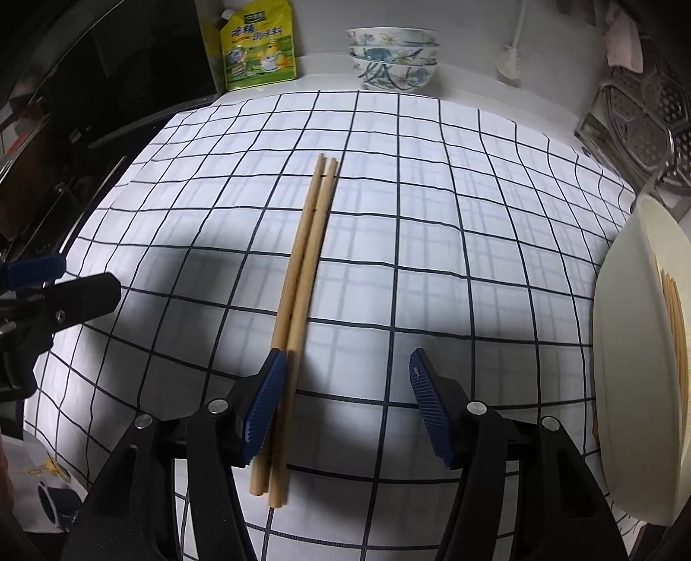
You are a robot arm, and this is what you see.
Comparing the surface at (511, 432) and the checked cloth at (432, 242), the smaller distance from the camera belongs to the surface at (511, 432).
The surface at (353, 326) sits 13.8 centimetres from the camera.
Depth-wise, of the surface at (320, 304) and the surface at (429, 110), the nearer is the surface at (320, 304).
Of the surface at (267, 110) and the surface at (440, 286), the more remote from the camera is the surface at (267, 110).
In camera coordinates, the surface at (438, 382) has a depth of 9.1 centimetres.
